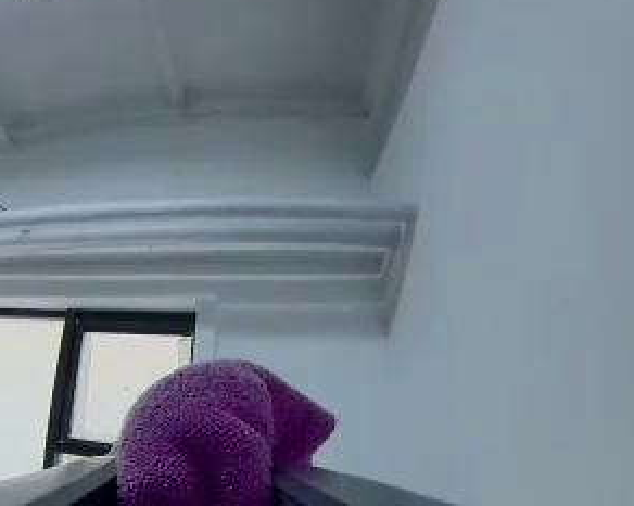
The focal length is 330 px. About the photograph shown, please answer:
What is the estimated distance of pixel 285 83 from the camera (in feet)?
7.752

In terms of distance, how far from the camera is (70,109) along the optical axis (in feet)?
6.631

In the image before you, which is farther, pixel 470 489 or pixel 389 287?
pixel 389 287

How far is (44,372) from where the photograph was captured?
153.9cm

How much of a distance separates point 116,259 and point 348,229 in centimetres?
134.2

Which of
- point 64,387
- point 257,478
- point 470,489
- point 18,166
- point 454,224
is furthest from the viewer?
point 18,166

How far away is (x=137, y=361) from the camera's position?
1.752 metres

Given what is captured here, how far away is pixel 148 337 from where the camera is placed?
183.1 cm

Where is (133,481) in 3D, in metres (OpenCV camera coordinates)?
(-0.038, 0.052, 0.054)

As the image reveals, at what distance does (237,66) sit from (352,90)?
2.833 ft

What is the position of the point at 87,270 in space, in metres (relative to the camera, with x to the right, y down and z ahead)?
(-1.374, 0.071, 1.668)

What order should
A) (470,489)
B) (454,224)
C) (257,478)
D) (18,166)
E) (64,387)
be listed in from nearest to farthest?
(257,478)
(470,489)
(454,224)
(64,387)
(18,166)

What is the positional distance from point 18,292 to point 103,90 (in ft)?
5.294

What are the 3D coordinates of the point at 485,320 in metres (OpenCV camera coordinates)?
(0.551, 0.199, 1.073)

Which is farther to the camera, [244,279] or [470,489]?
[244,279]

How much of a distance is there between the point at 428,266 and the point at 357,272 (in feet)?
1.901

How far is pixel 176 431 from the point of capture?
0.065m

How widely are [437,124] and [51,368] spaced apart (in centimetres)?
253.7

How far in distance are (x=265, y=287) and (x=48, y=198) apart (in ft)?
5.115

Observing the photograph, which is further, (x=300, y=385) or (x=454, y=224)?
(x=300, y=385)

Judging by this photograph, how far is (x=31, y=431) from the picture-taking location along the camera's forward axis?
4.382 feet

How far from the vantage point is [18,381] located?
145.9 cm

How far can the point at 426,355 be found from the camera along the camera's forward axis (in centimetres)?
141.8
